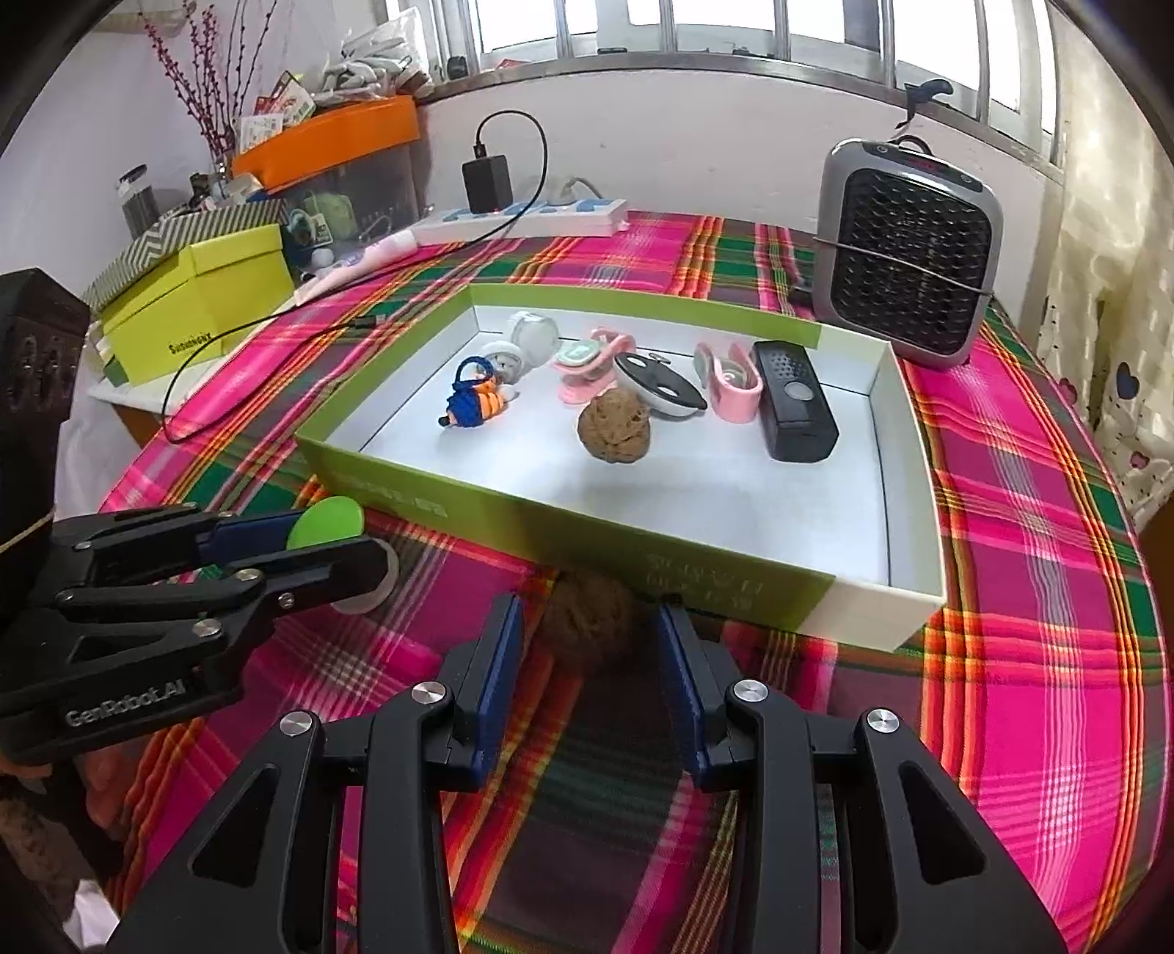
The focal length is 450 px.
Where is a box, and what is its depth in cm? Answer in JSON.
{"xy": [588, 529], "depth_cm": 12.5}
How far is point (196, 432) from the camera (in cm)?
24.9
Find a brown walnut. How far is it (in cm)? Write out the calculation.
Position in the image: (591, 613)
Edges: (569, 671), (608, 576)
Size in the image = √((608 - 569)² + (671 - 576)²) = 103 px
Real size ≈ 2.9 cm
Distance = focal length × real size / size in the image = 450 × 2.9 / 103 = 12.7 cm
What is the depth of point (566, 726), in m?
0.118
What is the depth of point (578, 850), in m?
0.093
